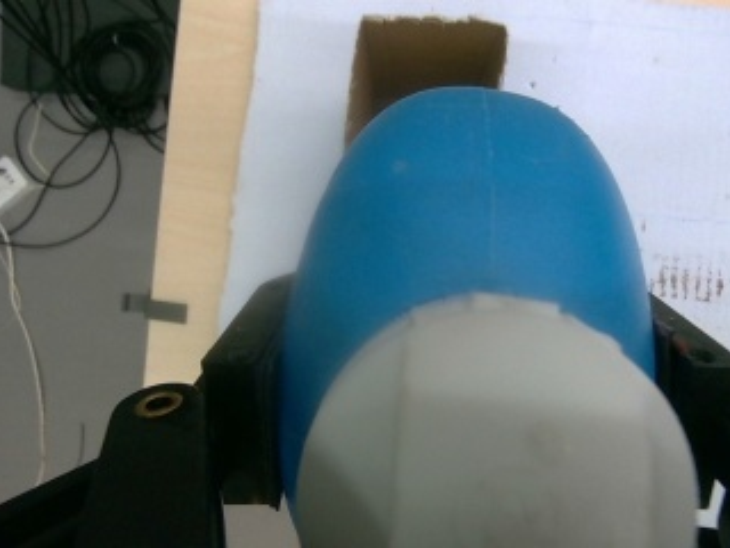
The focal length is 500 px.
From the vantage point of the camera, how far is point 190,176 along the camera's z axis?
0.531 m

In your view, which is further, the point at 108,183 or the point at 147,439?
the point at 108,183

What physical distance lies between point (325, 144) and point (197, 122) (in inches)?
5.52

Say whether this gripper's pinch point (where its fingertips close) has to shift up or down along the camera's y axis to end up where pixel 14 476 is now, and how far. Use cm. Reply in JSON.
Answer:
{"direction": "down", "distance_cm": 50.3}

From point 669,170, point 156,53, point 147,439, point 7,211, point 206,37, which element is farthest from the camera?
point 7,211

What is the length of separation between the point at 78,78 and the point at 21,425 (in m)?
0.869

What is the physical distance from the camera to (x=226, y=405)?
0.250 ft

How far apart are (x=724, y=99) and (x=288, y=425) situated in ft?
1.820

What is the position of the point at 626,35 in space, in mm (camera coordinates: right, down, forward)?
(254, -231, 462)

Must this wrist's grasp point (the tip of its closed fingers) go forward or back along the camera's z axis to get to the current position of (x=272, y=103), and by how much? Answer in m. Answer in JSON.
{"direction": "forward", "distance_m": 0.396}

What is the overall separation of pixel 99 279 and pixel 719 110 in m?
1.301

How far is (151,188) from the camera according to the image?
1238mm

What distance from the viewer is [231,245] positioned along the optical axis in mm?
519

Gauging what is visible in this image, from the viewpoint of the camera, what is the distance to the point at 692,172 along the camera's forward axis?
1.504 ft

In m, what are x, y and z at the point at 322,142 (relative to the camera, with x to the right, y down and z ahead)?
(-0.041, -0.132, 0.502)

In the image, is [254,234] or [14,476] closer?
[254,234]

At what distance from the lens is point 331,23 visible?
498 millimetres

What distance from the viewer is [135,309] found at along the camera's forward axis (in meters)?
0.562

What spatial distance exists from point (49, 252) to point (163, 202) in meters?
0.938

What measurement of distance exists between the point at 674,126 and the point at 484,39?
0.250 meters

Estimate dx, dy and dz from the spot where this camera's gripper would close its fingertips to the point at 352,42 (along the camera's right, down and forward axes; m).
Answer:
(-0.029, -0.239, 0.382)

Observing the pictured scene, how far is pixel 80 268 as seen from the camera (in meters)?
1.273

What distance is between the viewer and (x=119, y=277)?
1263mm

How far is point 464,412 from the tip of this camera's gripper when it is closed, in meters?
0.059

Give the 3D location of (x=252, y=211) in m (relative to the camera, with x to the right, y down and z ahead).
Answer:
(-0.114, -0.064, 0.514)

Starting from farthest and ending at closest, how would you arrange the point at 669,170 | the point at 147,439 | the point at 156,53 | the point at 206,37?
1. the point at 156,53
2. the point at 206,37
3. the point at 669,170
4. the point at 147,439

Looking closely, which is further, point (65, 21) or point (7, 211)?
point (7, 211)
